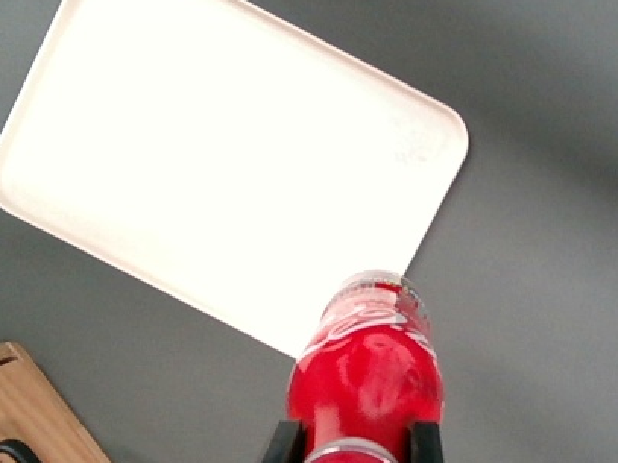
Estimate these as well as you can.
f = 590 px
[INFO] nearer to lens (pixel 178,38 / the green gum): no green gum in view
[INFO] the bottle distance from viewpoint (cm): 13.8
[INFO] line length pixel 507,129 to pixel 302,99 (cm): 18.9
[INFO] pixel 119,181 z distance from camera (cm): 56.6
